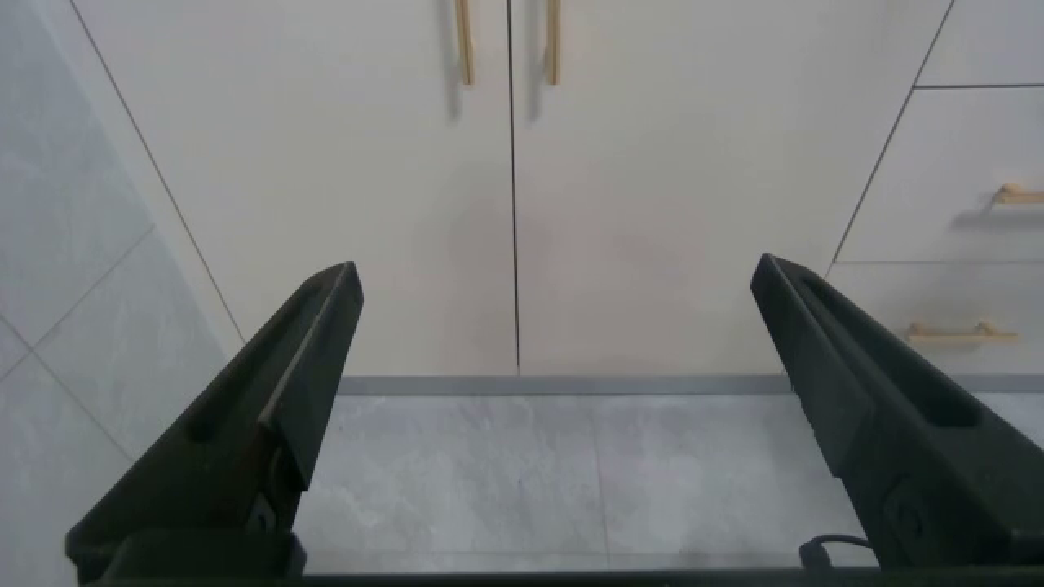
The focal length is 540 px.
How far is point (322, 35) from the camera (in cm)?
50.6
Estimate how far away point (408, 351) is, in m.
0.808
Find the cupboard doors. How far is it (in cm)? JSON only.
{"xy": [685, 180], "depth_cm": 60.8}
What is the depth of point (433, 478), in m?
0.861
